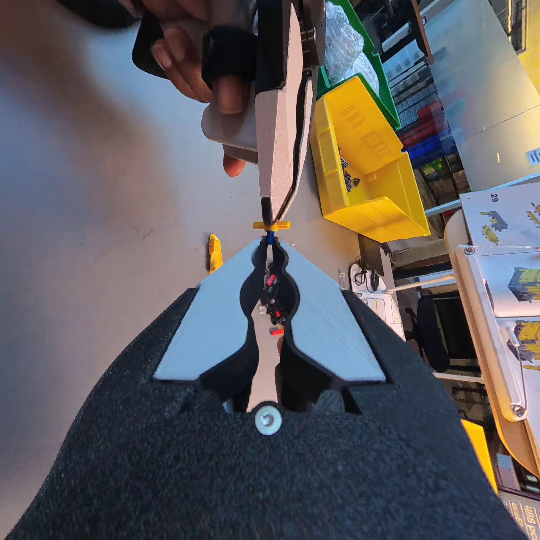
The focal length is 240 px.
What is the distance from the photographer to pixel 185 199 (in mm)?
212

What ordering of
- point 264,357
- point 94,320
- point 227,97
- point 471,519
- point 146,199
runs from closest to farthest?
point 471,519, point 227,97, point 94,320, point 146,199, point 264,357

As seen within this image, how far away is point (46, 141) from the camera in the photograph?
149mm

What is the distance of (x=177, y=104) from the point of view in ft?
0.756

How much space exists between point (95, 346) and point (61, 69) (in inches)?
7.49

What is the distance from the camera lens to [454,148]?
3953mm

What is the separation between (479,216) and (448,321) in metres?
2.020

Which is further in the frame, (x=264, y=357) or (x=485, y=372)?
(x=485, y=372)

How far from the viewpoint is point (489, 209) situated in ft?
1.107

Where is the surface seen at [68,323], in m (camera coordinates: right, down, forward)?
(-0.115, 0.030, 0.138)

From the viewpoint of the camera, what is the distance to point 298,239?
0.328 metres

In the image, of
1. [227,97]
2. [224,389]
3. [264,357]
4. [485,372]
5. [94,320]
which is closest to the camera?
[224,389]

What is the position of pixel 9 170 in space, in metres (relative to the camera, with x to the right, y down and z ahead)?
(-0.146, -0.056, 0.133)

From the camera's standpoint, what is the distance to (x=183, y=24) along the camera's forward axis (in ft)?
0.471

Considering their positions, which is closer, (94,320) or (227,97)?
(227,97)

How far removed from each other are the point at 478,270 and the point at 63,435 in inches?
16.82

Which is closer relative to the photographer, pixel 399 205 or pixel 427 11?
pixel 399 205

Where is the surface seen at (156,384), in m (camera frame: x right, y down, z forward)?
(-0.030, 0.030, 0.063)

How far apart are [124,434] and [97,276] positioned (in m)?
0.130

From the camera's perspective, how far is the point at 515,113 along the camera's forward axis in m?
3.217

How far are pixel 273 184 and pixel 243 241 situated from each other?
128 millimetres

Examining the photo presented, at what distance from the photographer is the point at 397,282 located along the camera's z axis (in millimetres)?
2941

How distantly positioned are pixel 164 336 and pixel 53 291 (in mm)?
108
